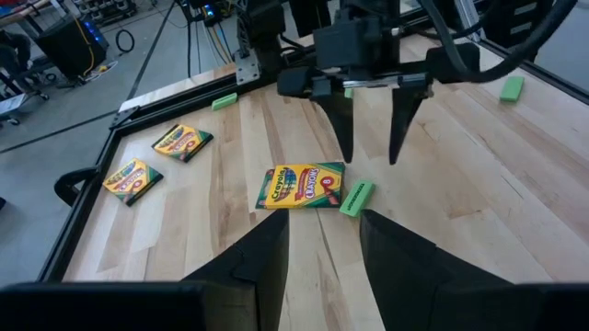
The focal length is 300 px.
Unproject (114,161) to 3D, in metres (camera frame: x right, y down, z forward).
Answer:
(-0.355, -0.014, 0.576)

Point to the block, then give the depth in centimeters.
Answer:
(354, 199), 35.4 centimeters

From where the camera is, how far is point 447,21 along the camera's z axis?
0.59m

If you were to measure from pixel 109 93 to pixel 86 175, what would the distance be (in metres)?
3.31

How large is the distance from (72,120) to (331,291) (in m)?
3.61

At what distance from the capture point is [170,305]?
3.6 cm

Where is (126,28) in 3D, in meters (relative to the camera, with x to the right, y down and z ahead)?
(-2.816, -2.319, 4.871)

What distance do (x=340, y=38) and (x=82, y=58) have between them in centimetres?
455.7

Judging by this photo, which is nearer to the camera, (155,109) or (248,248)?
(248,248)

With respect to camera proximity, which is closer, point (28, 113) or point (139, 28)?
point (28, 113)

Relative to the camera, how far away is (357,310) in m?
0.28

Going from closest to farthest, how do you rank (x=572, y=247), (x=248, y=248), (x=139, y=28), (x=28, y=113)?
(x=248, y=248) < (x=572, y=247) < (x=28, y=113) < (x=139, y=28)

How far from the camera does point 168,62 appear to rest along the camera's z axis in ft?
11.01

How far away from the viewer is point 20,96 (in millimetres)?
3545

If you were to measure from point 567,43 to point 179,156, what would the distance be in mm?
2217

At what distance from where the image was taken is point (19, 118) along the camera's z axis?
347.0 cm

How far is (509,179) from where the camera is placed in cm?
32.7

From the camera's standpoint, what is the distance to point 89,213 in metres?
0.48
